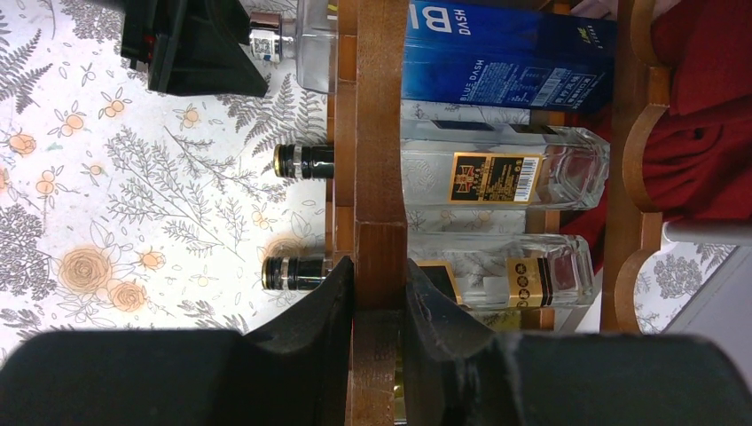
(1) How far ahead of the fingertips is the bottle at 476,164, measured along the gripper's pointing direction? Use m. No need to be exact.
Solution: 0.15 metres
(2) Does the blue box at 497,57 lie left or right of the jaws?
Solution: Right
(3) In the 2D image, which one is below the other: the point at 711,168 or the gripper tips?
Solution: The gripper tips
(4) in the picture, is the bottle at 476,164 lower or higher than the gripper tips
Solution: Higher
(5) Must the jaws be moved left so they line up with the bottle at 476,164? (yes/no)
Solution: No
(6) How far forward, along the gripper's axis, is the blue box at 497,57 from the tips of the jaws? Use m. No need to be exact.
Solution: 0.20 metres
